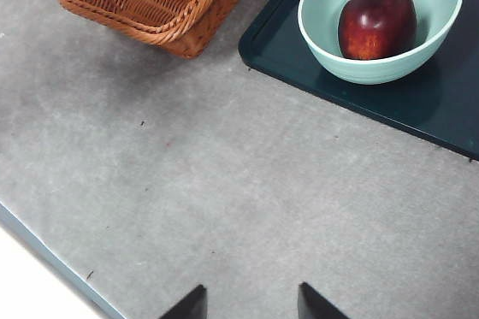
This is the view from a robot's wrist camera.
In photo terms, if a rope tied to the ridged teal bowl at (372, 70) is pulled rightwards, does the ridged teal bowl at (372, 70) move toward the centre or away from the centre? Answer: away from the centre
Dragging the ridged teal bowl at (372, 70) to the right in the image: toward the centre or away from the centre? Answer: away from the centre
